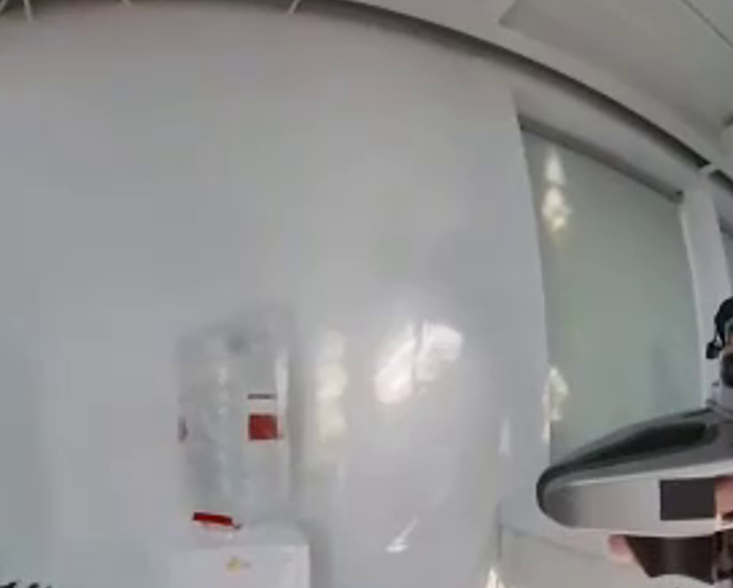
Say which is nearer to the lens: the spot at (x=41, y=508) or the spot at (x=92, y=190). Answer: the spot at (x=41, y=508)
What's the distance to the spot at (x=168, y=362) from the camera position? Answer: 39.8 inches
Can you tell how far the spot at (x=292, y=395) is from the camera? Answer: 43.2 inches
Distance, the spot at (x=168, y=362) to the spot at (x=36, y=125)? Answer: 36.6 inches
Give the 3D distance separating the spot at (x=92, y=190) and the spot at (x=295, y=395). Answer: 34.1 inches
Need depth of the spot at (x=36, y=125) from the camera. Answer: 43.6 inches
